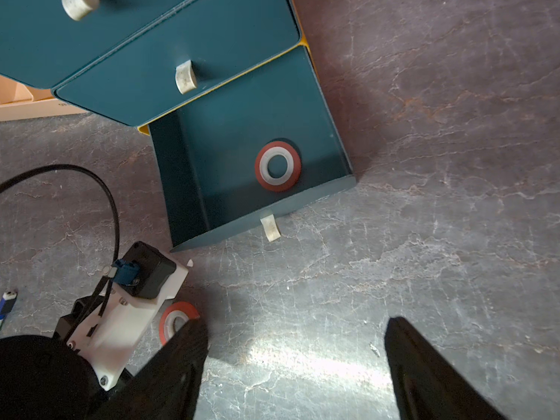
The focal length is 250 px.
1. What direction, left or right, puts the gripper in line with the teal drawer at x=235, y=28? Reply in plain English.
For alignment with the teal drawer at x=235, y=28, the direction of travel is left.
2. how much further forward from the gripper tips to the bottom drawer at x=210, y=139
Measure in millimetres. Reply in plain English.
The bottom drawer at x=210, y=139 lies ahead of the gripper tips, along the gripper axis, by 248 millimetres.
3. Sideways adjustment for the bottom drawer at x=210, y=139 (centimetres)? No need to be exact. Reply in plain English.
The left/right gap between the gripper fingers and the bottom drawer at x=210, y=139 measures 10 centimetres left.
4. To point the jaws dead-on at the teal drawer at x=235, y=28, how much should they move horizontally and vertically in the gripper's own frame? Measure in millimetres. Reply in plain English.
The alignment correction needed for the teal drawer at x=235, y=28 in the end effector's frame is 43 millimetres left and 104 millimetres up.
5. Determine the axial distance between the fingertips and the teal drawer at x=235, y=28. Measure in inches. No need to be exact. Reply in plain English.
Counting only the direction the gripper points, the teal drawer at x=235, y=28 is ahead of the jaw tips by 6 inches.
